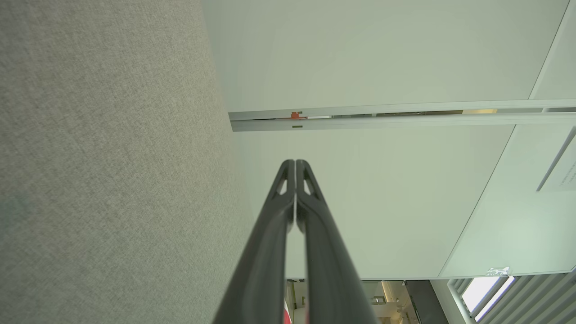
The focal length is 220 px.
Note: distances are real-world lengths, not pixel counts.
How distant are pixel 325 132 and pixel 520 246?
1.145 m

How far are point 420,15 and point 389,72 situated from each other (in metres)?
0.157

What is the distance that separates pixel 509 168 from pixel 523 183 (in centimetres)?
11.6

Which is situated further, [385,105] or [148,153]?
[385,105]

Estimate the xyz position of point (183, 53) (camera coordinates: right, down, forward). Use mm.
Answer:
(-128, -121, 262)

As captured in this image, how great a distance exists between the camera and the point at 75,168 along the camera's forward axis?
0.444 ft

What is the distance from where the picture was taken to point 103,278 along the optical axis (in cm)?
15.2

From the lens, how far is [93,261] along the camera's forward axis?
0.478 ft

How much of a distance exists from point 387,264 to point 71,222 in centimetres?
131.8

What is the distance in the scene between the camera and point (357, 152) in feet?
2.646

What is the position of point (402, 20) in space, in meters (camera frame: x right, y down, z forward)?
(0.305, -0.358, 0.578)

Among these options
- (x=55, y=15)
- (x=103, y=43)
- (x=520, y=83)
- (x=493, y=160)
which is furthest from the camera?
(x=493, y=160)

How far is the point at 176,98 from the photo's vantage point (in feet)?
0.797

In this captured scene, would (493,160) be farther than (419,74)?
Yes

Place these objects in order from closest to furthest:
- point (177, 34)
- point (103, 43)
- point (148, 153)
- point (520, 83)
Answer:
point (103, 43) < point (148, 153) < point (177, 34) < point (520, 83)

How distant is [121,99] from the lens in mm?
170

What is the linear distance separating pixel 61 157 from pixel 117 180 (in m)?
0.043

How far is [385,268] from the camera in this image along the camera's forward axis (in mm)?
1155

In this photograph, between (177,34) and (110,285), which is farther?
(177,34)

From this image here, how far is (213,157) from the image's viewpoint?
330mm

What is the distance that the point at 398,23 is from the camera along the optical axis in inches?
22.92

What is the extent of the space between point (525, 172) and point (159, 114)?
1.195m

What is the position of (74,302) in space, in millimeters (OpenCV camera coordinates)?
(-139, 97, 132)
